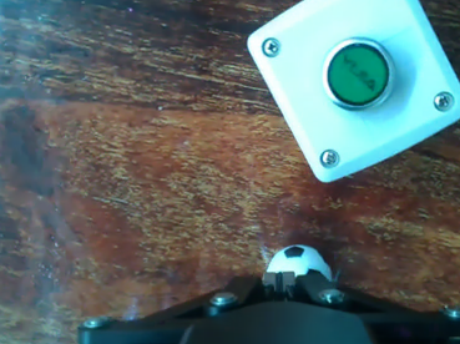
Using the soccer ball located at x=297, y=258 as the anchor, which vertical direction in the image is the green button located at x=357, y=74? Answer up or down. Up
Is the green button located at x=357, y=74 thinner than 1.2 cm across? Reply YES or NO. NO
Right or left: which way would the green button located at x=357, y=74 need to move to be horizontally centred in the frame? Left
